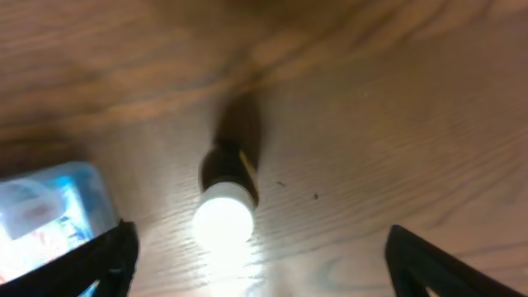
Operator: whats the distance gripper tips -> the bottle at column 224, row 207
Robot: About 3.8 cm
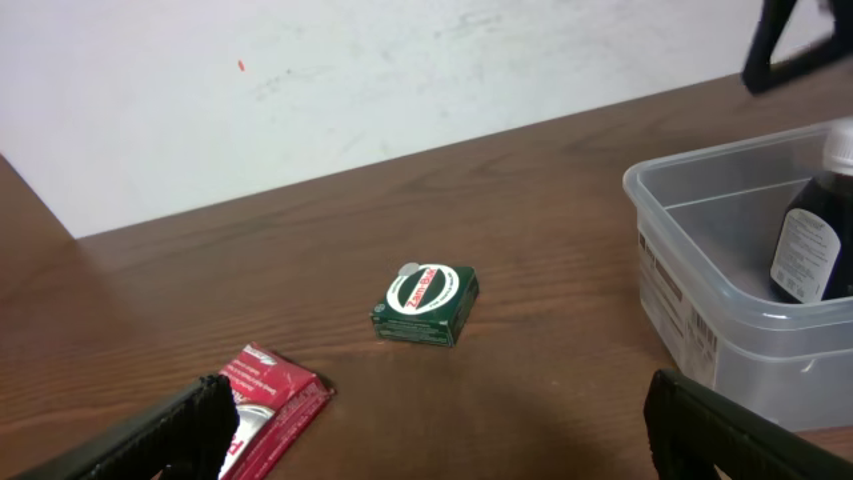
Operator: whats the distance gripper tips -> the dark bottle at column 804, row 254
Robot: About 25.6 cm
